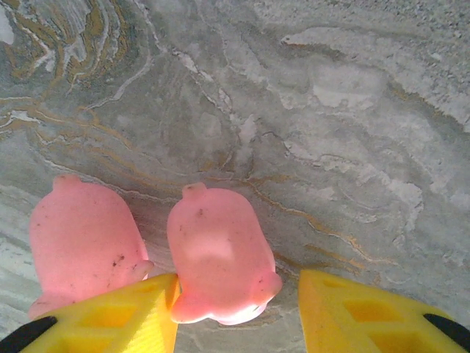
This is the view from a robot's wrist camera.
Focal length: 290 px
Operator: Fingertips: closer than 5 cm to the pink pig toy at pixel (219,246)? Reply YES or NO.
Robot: YES.
